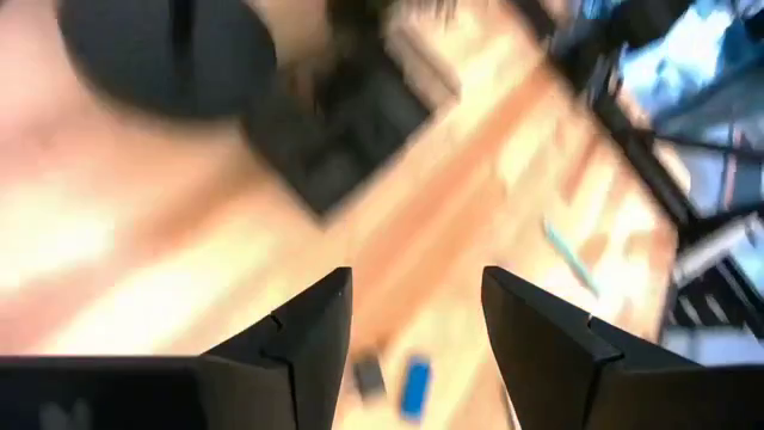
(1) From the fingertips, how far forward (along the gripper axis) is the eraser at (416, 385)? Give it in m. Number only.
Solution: 0.17
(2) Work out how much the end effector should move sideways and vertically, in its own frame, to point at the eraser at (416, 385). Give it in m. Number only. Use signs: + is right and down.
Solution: [0.02, 0.20]
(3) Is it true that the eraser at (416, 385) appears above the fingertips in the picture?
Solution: no
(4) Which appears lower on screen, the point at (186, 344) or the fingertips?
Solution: the point at (186, 344)
